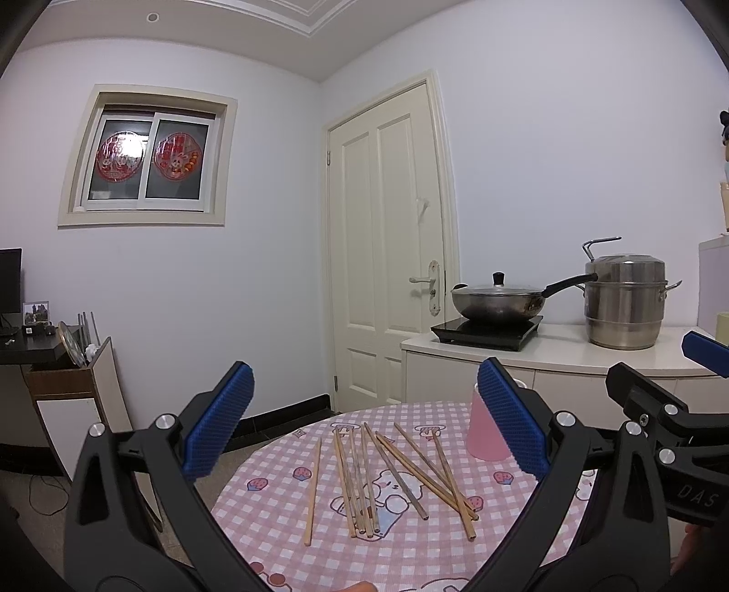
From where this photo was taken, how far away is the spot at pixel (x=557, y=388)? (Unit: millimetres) 495mm
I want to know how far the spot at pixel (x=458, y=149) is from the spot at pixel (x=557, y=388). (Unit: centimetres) 107.8cm
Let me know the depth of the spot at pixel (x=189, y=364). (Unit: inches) 49.9in
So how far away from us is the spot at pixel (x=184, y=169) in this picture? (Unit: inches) 51.7in
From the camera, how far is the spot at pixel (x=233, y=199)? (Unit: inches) 57.9in
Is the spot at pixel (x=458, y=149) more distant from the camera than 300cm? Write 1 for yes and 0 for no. 0
